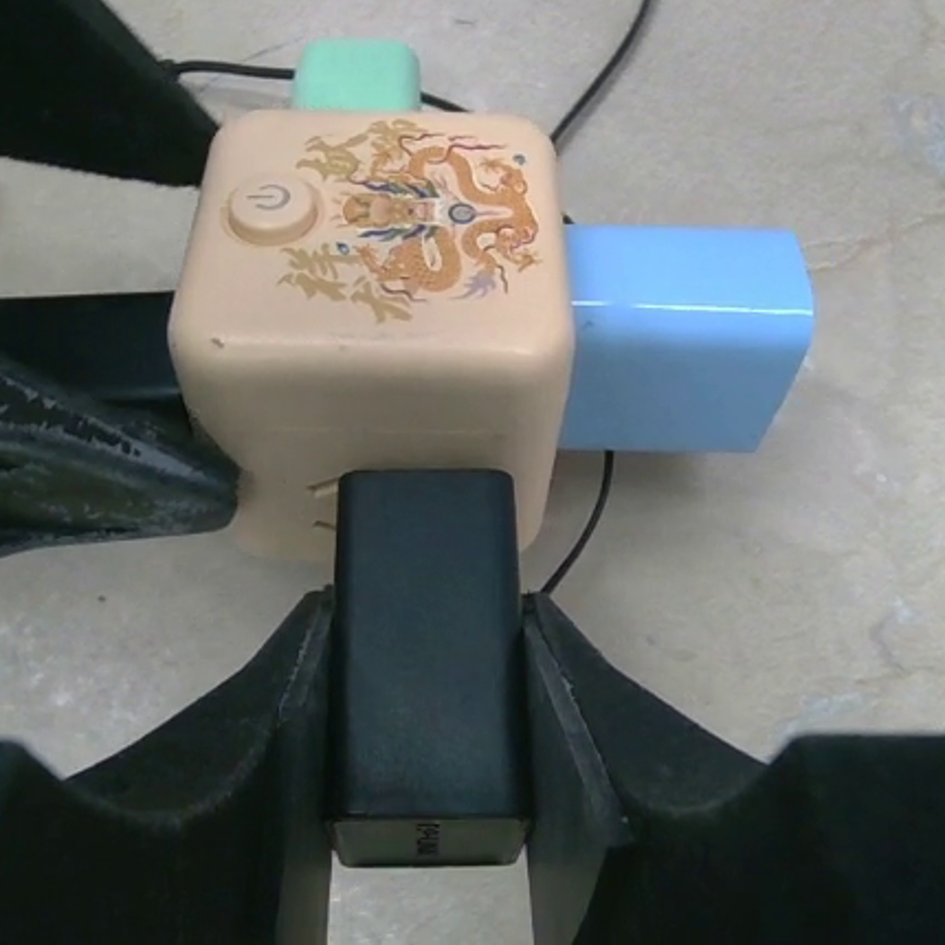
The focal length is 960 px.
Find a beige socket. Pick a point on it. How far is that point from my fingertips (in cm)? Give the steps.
Where the fingertips would meet: at (432, 600), depth ≈ 14.8 cm
Beige socket: at (370, 324), depth ≈ 12.8 cm
Ahead = object depth - fingertip depth = 12.8 - 14.8 = -2.0 cm
Right of the fingertips ≈ -0.8 cm
Down from the fingertips ≈ -4.1 cm
Total distance = √(ahead² + right² + down²) = √((-2.0)² + (-0.8)² + (-4.1)²) = 4.6 cm
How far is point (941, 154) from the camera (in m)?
0.216
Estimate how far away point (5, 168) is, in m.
0.243
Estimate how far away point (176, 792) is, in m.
0.069
